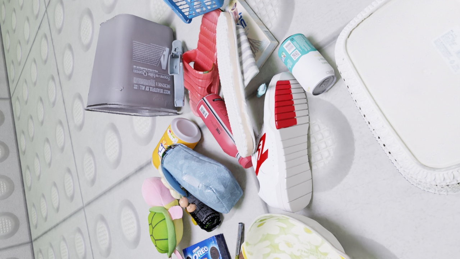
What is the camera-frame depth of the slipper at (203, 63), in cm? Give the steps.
Opposite edges: (218, 9), (196, 116)
Actual size parallel to the image plane ≈ 24.0 cm
Size in pixels = √((218 - 196)² + (116 - 9)²) = 109 px
Focal length ≈ 330 px
Depth = focal length · actual size / size in pixels = 330 · 24.0 / 109 = 72.7 cm
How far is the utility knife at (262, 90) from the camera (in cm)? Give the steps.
Opposite edges: (266, 85), (256, 95)
Actual size parallel to the image plane ≈ 2.5 cm
Size in pixels = √((266 - 256)² + (95 - 85)²) = 14 px
Depth = focal length · actual size / size in pixels = 330 · 2.5 / 14 = 58.9 cm
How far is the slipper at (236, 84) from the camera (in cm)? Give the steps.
Opposite edges: (220, 13), (246, 157)
Actual size parallel to the image plane ≈ 26.9 cm
Size in pixels = √((246 - 220)² + (157 - 13)²) = 146 px
Depth = focal length · actual size / size in pixels = 330 · 26.9 / 146 = 60.8 cm
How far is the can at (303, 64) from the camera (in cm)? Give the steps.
Opposite edges: (286, 38), (328, 90)
Actual size parallel to the image plane ≈ 10.9 cm
Size in pixels = √((328 - 286)² + (90 - 38)²) = 67 px
Depth = focal length · actual size / size in pixels = 330 · 10.9 / 67 = 53.7 cm
